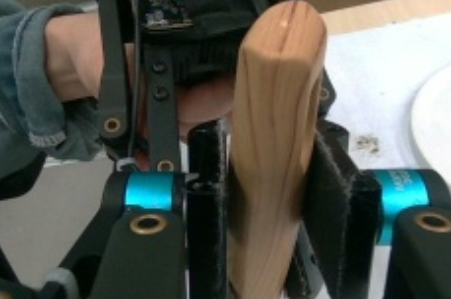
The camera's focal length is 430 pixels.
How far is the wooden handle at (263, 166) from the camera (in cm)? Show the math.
True size ~ 1.5 cm
Edge pixels: (231, 163), (305, 171)
Size in the image = sqrt((305 - 231)**2 + (171 - 163)**2) = 74 px
Distance from the camera = focal length * true size / size in the image = 430 * 1.5 / 74 = 8.7 cm
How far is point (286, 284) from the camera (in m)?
0.13
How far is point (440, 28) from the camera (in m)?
0.42
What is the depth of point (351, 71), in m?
0.40
